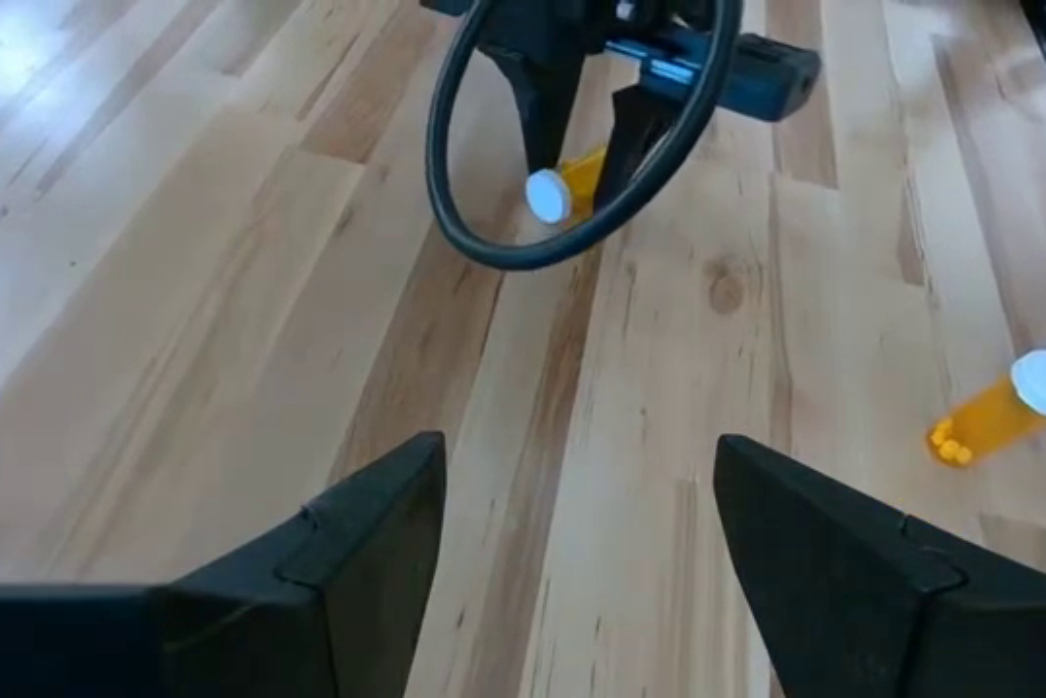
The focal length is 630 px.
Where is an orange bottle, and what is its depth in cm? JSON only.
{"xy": [1043, 395], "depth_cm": 23.6}
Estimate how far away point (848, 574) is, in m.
0.071
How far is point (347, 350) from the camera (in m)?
0.275
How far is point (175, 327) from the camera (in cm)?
27.0
